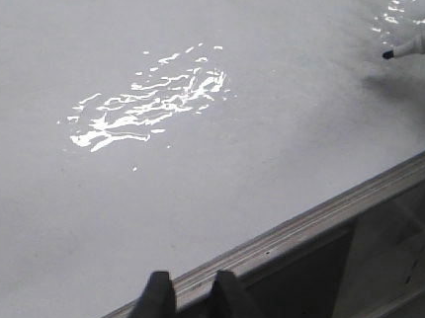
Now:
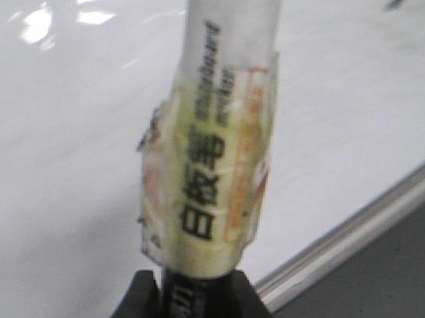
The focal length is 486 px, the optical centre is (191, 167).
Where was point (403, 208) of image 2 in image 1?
[358, 210]
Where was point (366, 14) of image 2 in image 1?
[328, 63]
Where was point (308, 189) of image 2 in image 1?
[285, 180]
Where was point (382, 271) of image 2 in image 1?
out of view
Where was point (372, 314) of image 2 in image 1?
out of view
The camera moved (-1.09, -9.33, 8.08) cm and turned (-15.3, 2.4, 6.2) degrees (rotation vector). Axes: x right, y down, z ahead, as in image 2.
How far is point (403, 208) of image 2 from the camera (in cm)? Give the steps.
Match in image 1: (358, 210)
Lens distortion: small
Without the rotation = (358, 210) rotated by (15.3, -2.4, -6.2) degrees = (335, 62)
Parallax in y = 62 - 208 = -146 px
Pixels from centre = 62 - 167 = -105 px
Depth = (focal length × move down - pixels from centre × move ahead) / parallax = (486 × (-9.33) - (-105) × 8.08) / (-146) = (-4534.38 - (-848.4)) / (-146) = -3685.98 / (-146) = 25.2 cm
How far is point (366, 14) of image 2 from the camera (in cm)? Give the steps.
Match in image 1: (328, 63)
Lens distortion: small
Without the rotation = (328, 63) rotated by (15.3, -2.4, -6.2) degrees = (299, -98)
Parallax in y = -98 - 14 = -112 px
Pixels from centre = -98 - 167 = -265 px
Depth = (focal length × move down - pixels from centre × move ahead) / parallax = (486 × (-9.33) - (-265) × 8.08) / (-112) = (-4534.38 - (-2141.2)) / (-112) = -2393.18 / (-112) = 21.4 cm
